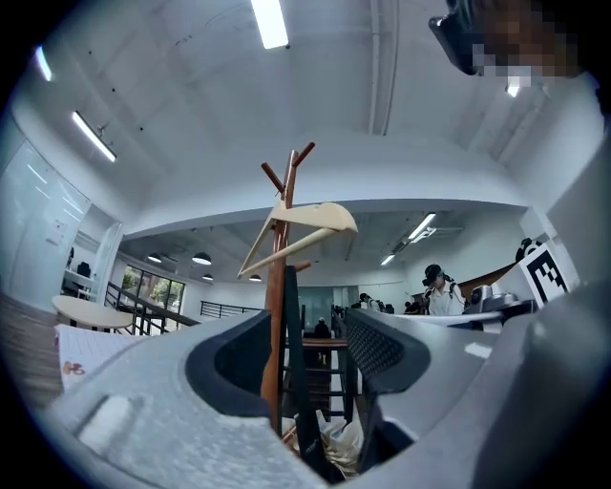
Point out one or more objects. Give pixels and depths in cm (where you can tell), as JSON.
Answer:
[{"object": "pale wooden clothes hanger", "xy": [306, 219]}, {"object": "brown wooden coat rack", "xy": [278, 286], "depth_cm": 24.8}]

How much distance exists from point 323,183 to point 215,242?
454.3 cm

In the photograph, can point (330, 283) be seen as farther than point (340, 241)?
Yes

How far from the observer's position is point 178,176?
2.143 m

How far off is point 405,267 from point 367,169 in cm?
621.9

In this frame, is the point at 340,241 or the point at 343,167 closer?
the point at 343,167

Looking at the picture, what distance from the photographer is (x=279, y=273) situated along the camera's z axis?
10.21 inches

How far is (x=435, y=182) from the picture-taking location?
1.242 metres

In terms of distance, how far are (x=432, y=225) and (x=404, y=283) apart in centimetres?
379.0

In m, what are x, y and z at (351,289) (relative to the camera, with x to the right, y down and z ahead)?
(1.969, 2.062, 5.923)

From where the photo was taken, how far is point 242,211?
4.795 feet

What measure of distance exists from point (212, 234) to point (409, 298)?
26.735 feet

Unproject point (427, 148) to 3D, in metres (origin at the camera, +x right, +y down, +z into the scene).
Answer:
(1.750, -1.365, 1.493)

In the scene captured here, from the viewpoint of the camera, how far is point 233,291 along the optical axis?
595.3cm

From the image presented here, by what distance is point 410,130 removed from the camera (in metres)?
1.604

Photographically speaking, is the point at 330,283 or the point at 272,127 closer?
the point at 272,127

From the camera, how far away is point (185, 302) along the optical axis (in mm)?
5265

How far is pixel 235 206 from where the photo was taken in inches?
59.52
